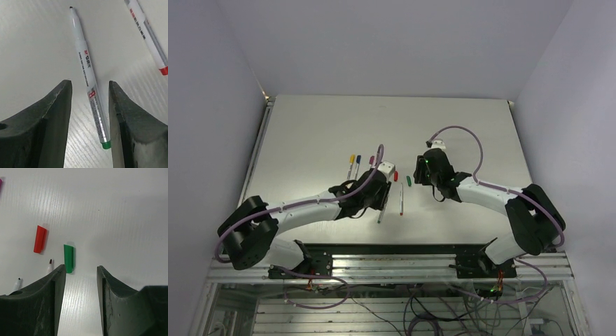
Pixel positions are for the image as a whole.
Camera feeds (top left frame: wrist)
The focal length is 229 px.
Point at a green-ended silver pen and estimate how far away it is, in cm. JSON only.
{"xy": [88, 77], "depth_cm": 20.0}
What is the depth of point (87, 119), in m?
0.208
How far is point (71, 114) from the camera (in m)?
0.206
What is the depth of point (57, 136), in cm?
9.6
